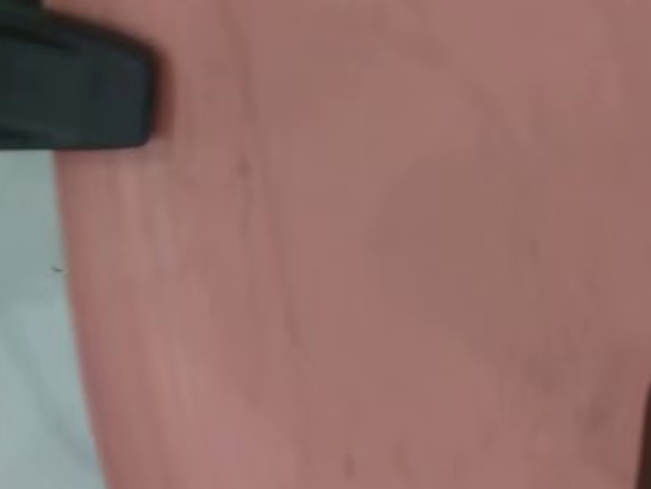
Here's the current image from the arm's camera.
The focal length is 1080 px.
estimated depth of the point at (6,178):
53.5 centimetres
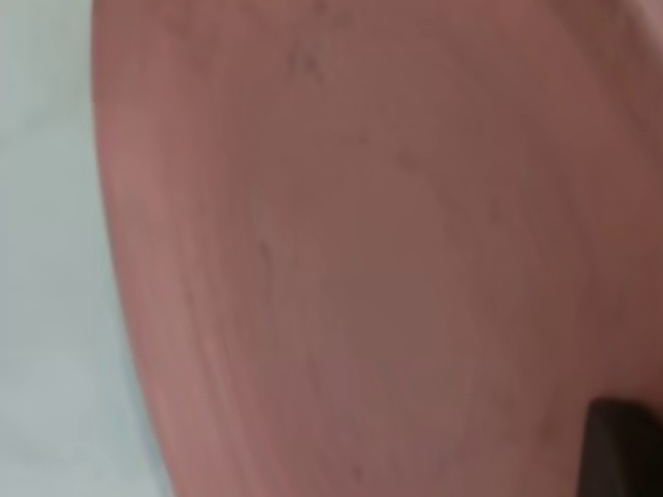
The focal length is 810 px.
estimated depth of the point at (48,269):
34.0 centimetres
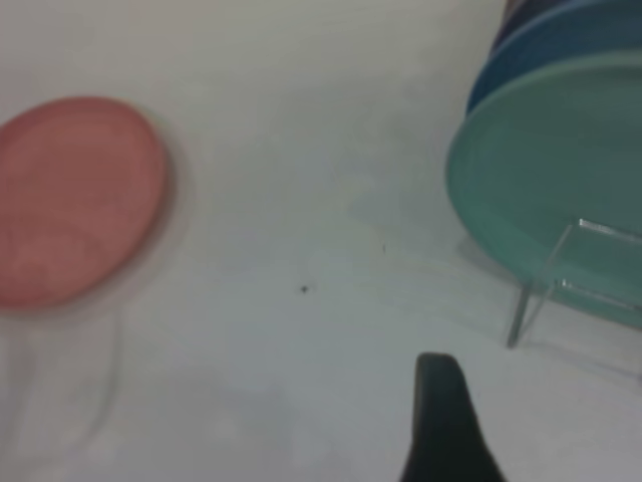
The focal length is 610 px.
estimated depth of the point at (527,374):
38.6 centimetres
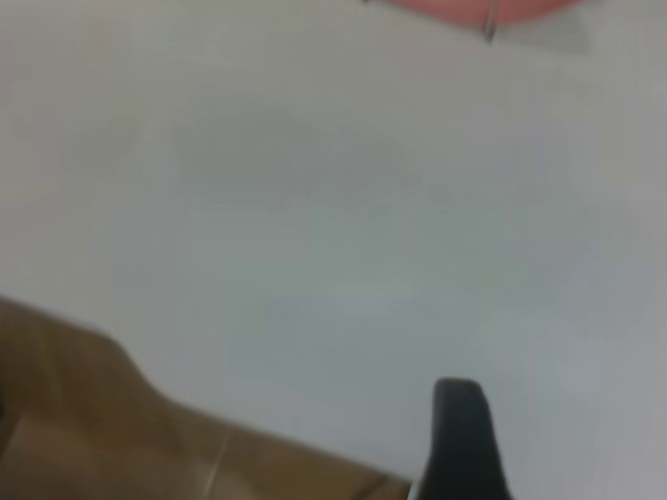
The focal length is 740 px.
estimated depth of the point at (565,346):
42.1 centimetres
